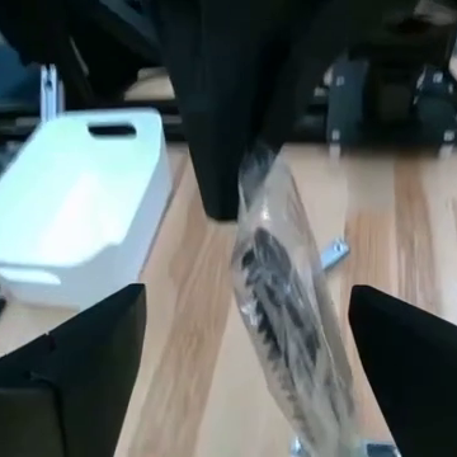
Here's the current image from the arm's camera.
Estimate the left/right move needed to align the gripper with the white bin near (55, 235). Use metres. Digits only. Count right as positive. -0.172
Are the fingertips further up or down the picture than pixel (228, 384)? up
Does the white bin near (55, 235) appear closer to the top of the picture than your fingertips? yes
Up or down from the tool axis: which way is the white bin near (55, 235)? down
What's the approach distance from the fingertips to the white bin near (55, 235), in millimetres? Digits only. 302
